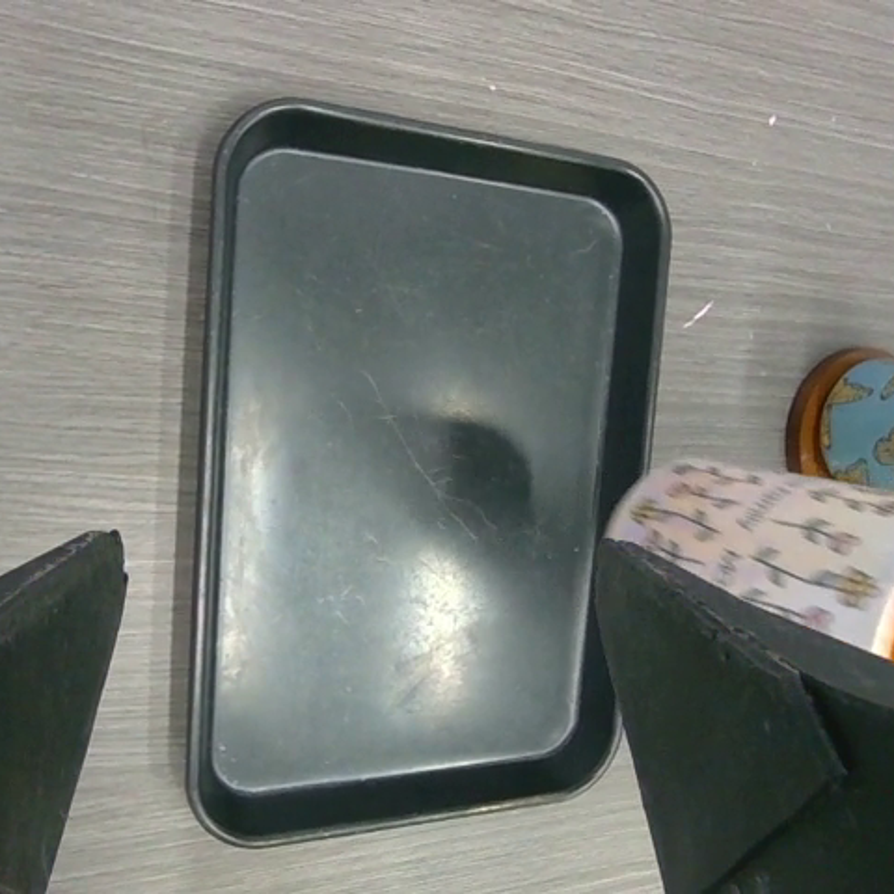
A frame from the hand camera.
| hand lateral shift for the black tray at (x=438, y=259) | right 3.7 centimetres |
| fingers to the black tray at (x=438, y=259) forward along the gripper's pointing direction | 25.1 centimetres |
